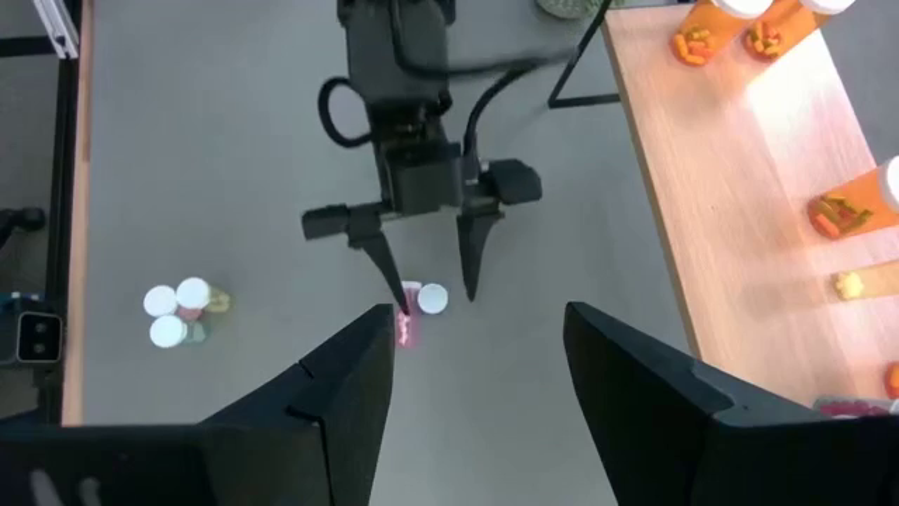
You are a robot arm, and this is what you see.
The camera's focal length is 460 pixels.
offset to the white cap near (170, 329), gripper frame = left 0.242 metres, down 0.140 metres, forward 0.238 metres
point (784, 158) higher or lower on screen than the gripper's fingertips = higher
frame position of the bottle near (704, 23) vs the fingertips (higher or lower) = higher
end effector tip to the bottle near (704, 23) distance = 0.364 metres
